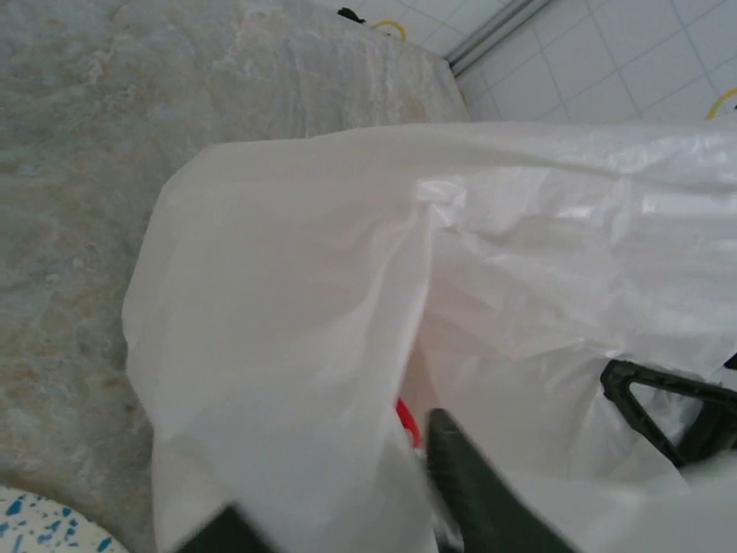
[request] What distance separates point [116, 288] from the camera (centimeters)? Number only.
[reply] 27.0
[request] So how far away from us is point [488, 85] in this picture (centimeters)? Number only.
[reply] 75.1
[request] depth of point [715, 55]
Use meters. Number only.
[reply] 0.555
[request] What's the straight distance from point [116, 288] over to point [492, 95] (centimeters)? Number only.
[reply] 67.5
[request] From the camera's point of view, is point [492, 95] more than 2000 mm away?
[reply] no
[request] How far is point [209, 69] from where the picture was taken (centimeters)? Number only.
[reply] 37.8
